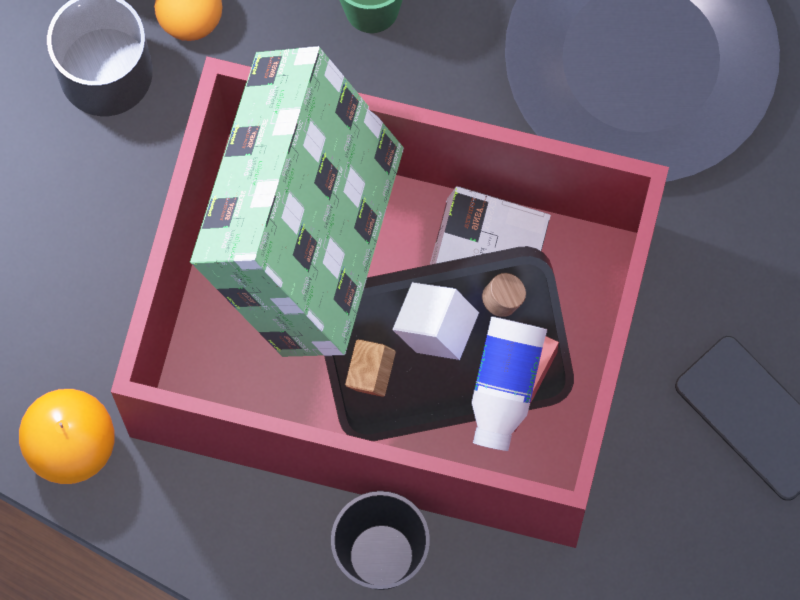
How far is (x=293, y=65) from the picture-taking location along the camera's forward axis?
2629 millimetres

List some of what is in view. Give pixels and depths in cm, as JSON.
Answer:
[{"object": "box", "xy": [298, 203], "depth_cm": 259.0}, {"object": "cylinder", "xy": [504, 294], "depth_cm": 268.3}]

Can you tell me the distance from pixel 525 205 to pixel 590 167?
0.528 feet

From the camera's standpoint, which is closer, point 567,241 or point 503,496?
point 503,496

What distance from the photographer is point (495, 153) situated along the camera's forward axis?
2716mm

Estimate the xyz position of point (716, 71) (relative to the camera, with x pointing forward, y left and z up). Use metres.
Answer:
(2.869, -0.284, 0.205)

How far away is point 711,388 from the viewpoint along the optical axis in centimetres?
278.9

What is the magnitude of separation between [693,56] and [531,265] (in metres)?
0.295

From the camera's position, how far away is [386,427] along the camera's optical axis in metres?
2.736

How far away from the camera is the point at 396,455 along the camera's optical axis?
8.567 feet

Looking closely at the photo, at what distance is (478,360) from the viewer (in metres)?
2.734

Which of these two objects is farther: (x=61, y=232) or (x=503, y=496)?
(x=61, y=232)

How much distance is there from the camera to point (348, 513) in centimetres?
270.5

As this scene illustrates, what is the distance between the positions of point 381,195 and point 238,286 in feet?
0.603

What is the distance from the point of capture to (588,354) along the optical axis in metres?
2.804

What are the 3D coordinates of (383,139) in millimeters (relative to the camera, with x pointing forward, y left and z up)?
(2708, 14, 136)

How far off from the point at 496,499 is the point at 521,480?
0.052 meters
